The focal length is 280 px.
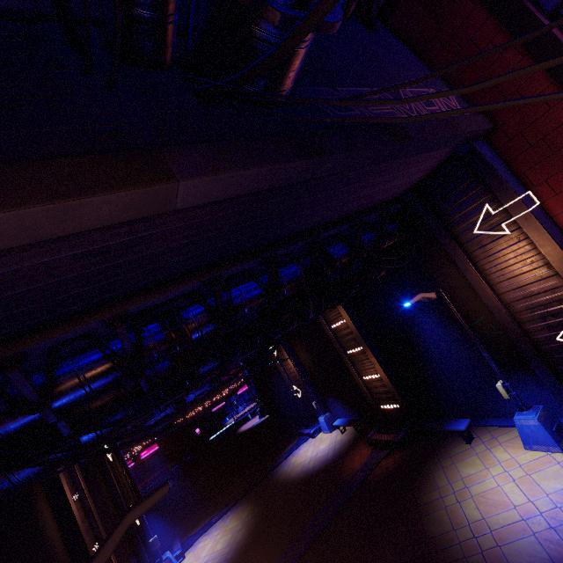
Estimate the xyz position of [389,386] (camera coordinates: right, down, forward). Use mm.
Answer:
(5503, 5368, 14375)

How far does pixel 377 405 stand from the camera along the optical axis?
15781 millimetres

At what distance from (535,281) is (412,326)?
5.28 m

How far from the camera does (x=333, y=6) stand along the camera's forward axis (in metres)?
2.18

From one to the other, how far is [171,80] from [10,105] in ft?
6.43

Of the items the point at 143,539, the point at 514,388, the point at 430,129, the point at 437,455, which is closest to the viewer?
the point at 430,129

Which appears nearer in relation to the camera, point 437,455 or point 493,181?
point 493,181

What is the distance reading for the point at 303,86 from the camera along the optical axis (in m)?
5.32

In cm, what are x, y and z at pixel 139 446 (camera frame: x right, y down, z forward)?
(-2104, 2443, 4169)

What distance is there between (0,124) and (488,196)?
35.1ft

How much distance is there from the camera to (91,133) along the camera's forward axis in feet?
10.1

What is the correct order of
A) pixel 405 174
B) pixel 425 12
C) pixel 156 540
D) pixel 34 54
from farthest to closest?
pixel 156 540
pixel 425 12
pixel 405 174
pixel 34 54

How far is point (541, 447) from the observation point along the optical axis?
890 centimetres

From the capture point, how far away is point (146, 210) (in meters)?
3.22

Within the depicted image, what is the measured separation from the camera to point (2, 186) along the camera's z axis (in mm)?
2373

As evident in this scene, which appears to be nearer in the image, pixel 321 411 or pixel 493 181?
pixel 493 181

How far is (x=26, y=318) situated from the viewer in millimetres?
3988

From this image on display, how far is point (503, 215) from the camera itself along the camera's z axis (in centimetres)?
835

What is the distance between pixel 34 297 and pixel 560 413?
1464 centimetres

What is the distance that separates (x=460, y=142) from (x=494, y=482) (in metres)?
10.3

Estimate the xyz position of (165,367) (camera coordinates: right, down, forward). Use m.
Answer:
(-2.80, 2.08, 6.82)

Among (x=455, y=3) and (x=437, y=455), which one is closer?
(x=455, y=3)

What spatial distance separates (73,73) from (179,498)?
3076cm
